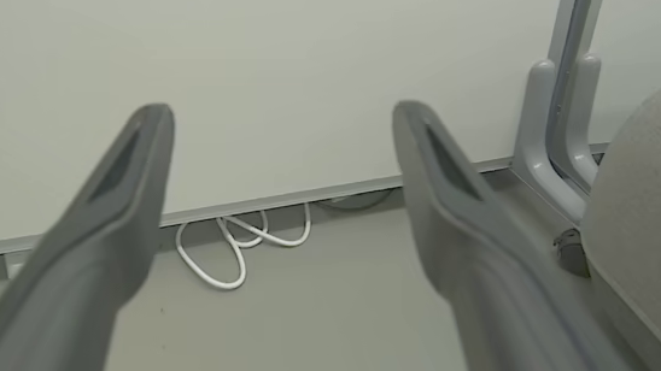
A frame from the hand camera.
Let me know the depth of the spot at pixel 158,74.
680mm

Tell me the distance between the camera and the spot at pixel 380,104.
801mm

Which one's further back, the spot at pixel 396,48 or the spot at pixel 553,208?
the spot at pixel 553,208

Distance between the spot at pixel 271,312 and the spot at pixel 304,302 please
44mm

For this image, determine the depth of the spot at pixel 522,127.
911mm

What's the distance from my viewpoint to the spot at pixel 304,302?
802mm

So how far away from us is the spot at pixel 271,312 in this picture?
787mm

Taking depth into account, what's the distance between the spot at pixel 553,208 and the spot at pixel 396,48?
355mm

